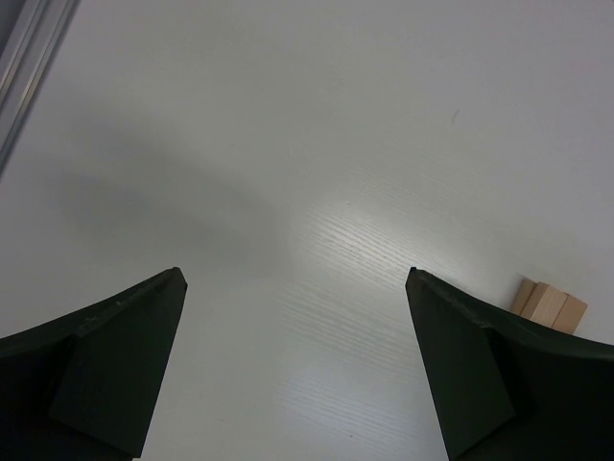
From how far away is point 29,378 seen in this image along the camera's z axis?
6.9 cm

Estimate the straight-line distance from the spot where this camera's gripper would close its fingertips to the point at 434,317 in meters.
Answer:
0.056

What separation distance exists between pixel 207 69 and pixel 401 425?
0.387m

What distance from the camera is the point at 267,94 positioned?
13.19 inches

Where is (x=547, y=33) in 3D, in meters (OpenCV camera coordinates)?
(0.232, -0.194, 0.364)

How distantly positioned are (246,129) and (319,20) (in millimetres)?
118

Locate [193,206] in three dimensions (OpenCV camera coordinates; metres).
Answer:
(-0.104, -0.022, 0.334)

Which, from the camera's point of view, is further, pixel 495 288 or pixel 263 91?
pixel 495 288

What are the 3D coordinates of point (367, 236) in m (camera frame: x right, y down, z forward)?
(0.054, 0.005, 0.357)

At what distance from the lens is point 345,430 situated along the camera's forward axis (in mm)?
369

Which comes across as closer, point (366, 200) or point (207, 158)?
point (207, 158)

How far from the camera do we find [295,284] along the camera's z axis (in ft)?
1.152

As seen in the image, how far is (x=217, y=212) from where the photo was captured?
33.7 centimetres

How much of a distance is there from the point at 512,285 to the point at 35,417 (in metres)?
0.404

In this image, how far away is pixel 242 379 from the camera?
1.154 feet

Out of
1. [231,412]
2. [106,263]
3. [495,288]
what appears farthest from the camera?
[495,288]

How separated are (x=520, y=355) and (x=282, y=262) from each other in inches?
11.23

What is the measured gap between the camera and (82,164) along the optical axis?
319 mm

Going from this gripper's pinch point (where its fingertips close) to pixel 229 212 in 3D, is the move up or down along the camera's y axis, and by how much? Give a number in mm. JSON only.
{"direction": "up", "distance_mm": 35}

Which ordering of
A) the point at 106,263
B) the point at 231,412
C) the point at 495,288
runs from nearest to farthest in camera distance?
the point at 106,263 → the point at 231,412 → the point at 495,288

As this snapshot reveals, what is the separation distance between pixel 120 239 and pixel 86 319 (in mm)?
259

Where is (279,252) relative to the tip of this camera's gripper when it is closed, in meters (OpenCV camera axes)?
(-0.022, 0.001, 0.198)

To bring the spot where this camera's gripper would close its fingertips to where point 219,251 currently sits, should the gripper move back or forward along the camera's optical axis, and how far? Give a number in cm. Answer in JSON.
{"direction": "forward", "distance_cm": 19.1}

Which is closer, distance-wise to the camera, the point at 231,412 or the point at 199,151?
the point at 199,151

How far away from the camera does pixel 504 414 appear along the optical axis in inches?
3.04

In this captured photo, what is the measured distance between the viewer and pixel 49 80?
0.311 m

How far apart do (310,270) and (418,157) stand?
149mm
